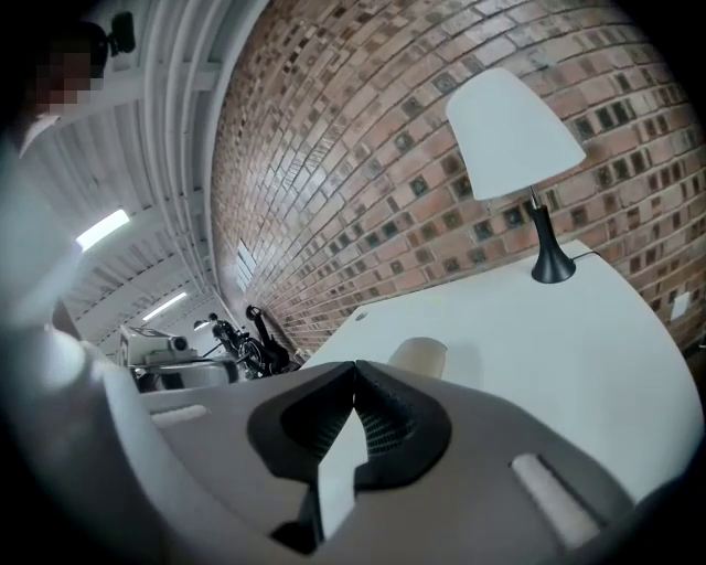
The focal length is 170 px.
- If I'm looking through this camera, how far away is the surface at (374, 258)? Roughly is fine. Reply in plain English.
- 604 millimeters, roughly.
- How far away does the surface at (264, 210) sit from the point where this was shot? Roughly is fine. Reply in plain English.
- Its depth is about 872 millimeters.
- Which would the camera see as farther away: the surface at (393, 214) or the surface at (271, 290)? Reply in plain English.
- The surface at (271, 290), I'd say.
- What's the range from the camera to the surface at (407, 277)? Roughly is fine. Reply in plain English.
- 562 millimeters.
- What's nearer the camera in this picture, the surface at (264, 215) or the surface at (478, 269)? Reply in plain English.
- The surface at (478, 269).
- how far between the surface at (374, 258) and the surface at (478, 269)
Roughly is fine. Reply in plain English.
- They're about 342 millimeters apart.
